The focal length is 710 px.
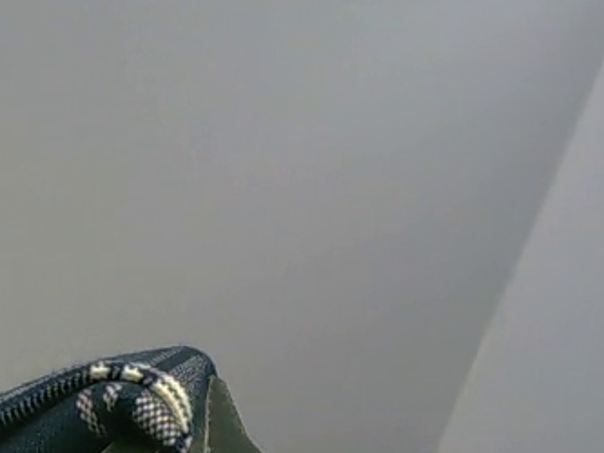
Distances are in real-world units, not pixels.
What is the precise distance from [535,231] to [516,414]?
6.40 inches

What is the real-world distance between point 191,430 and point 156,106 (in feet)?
1.434

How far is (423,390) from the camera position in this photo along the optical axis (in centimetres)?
69.2

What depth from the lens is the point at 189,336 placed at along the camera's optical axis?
0.597 m

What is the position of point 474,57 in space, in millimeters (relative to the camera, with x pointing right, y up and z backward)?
(130, 128, -578)

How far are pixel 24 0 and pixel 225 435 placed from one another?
1.425ft

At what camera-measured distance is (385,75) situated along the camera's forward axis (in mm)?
560

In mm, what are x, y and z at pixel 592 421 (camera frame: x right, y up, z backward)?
(221, -150, -559)

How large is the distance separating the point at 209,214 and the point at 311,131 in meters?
0.102

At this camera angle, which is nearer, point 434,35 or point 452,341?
point 434,35

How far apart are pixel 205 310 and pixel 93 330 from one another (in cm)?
9.6

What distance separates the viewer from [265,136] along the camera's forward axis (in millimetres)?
551

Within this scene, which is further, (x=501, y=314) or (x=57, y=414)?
(x=501, y=314)

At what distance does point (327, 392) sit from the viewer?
0.660 meters

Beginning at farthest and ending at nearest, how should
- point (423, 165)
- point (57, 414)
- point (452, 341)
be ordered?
point (452, 341) → point (423, 165) → point (57, 414)

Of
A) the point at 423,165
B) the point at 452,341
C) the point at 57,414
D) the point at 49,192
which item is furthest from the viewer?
the point at 452,341

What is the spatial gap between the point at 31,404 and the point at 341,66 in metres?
0.469

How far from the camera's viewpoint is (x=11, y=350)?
557 millimetres

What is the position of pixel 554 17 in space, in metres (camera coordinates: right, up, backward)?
(0.191, 0.159, -0.589)

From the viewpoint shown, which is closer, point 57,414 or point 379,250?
point 57,414

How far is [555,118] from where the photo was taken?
62.1cm

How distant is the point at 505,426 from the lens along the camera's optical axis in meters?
0.646

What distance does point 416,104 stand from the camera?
1.892 ft
